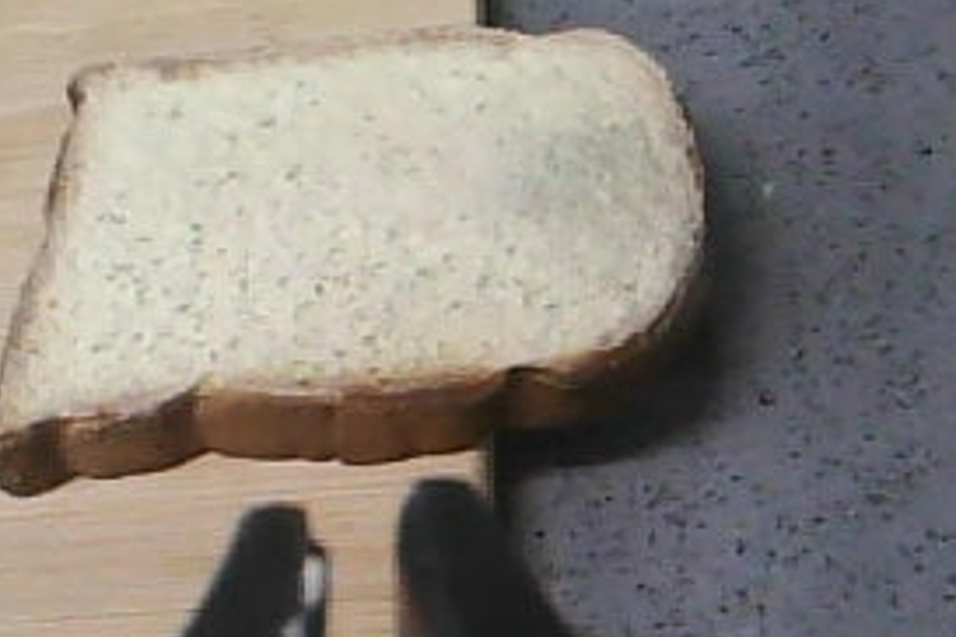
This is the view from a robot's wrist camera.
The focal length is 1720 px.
the bread at x=390, y=246 how wide
(in centimeters) Reply in plain English. The bread at x=390, y=246: about 13.5 centimeters.
For this image, determine the depth of the bread at x=390, y=246. (in centimeters) Reply in plain English. 34.0 centimeters from the camera.
